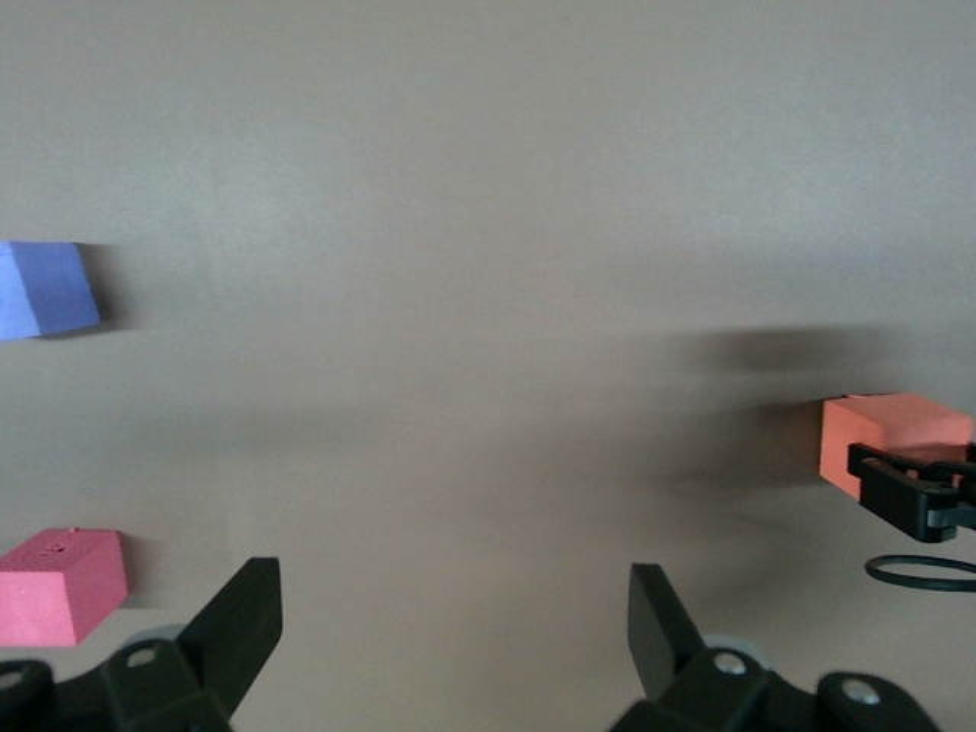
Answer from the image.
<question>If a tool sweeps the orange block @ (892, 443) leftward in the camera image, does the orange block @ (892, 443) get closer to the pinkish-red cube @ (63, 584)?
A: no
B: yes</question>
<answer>B</answer>
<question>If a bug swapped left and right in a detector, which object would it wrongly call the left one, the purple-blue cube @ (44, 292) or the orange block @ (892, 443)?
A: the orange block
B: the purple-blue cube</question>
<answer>A</answer>
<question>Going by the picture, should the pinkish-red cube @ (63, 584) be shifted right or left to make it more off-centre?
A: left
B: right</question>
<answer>A</answer>
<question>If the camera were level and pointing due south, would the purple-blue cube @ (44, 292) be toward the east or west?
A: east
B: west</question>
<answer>A</answer>
